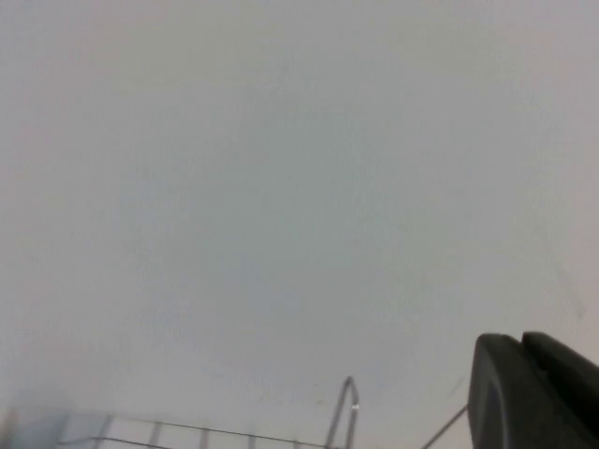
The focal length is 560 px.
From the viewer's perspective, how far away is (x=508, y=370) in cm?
9.2

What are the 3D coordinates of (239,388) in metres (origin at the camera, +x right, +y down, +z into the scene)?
(-0.057, 0.158, 0.569)

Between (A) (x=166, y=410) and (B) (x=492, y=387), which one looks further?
(A) (x=166, y=410)

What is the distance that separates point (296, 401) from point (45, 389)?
247mm

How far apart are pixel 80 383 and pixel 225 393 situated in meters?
0.141

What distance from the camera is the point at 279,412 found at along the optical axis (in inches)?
23.04

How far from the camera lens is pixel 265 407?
0.581 m

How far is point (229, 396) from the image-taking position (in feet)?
1.881

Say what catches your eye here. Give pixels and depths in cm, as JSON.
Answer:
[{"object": "rack", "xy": [349, 412], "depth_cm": 57.9}]

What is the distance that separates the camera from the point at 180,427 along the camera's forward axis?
23.54 inches

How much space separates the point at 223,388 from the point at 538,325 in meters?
0.313

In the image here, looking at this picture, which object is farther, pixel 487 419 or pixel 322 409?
pixel 322 409

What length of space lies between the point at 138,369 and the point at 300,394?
0.535 ft

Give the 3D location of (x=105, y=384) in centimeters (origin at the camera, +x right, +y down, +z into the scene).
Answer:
(-18.9, 15.2, 56.4)

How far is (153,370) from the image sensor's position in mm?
556

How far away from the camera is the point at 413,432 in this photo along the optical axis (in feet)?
1.996

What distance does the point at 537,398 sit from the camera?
0.084 m
